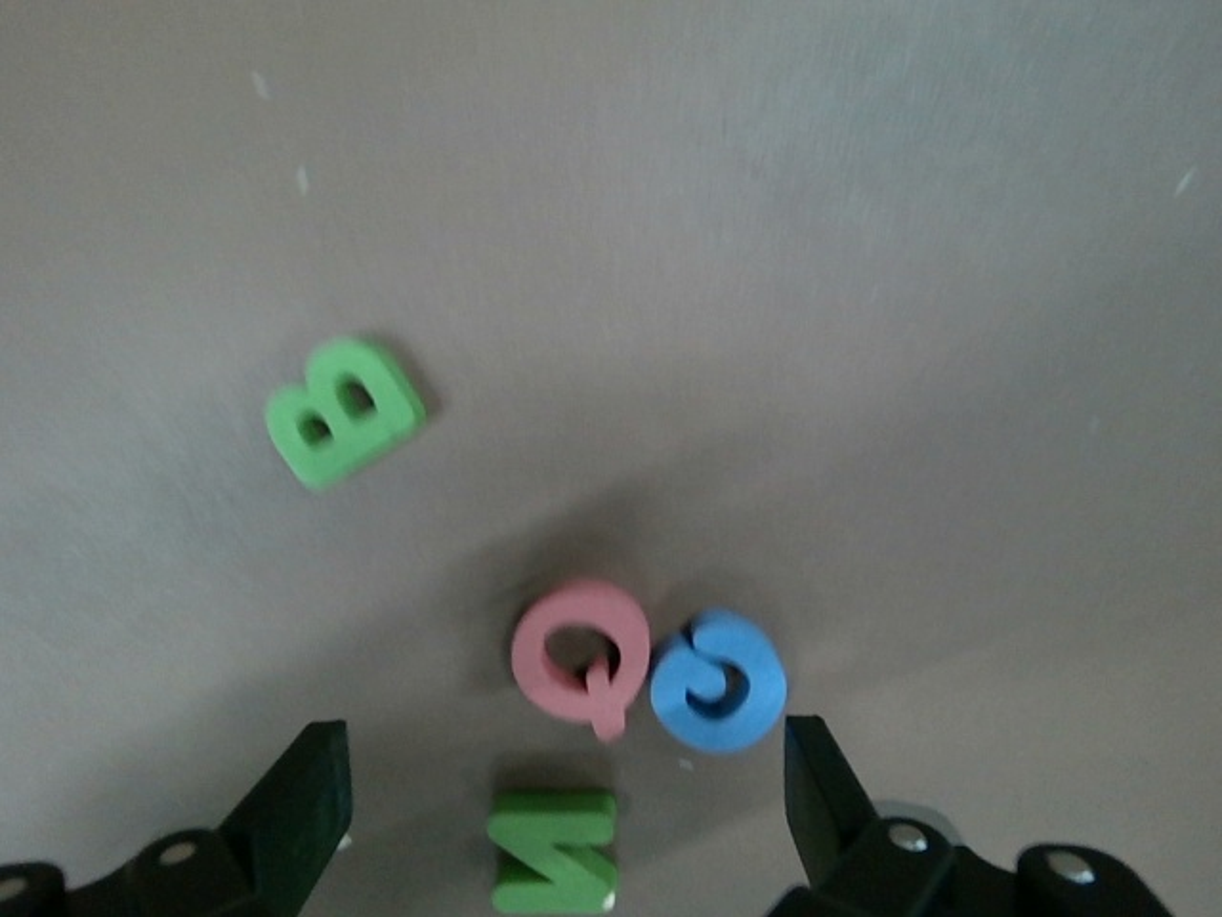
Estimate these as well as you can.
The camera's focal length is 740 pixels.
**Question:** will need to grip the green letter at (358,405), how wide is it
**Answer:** 3.3 cm

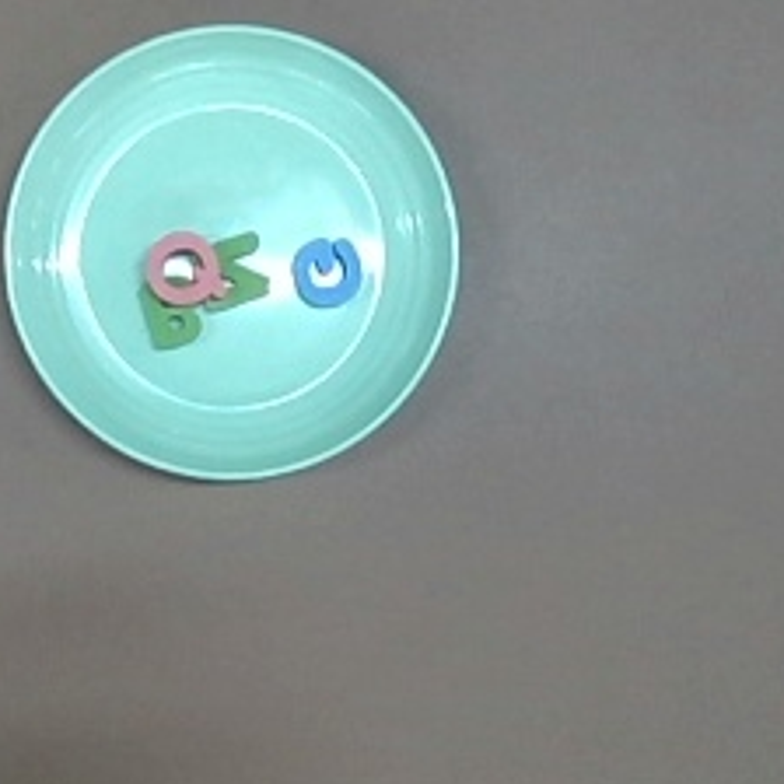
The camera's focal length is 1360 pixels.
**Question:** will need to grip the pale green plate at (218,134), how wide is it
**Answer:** 19.7 cm

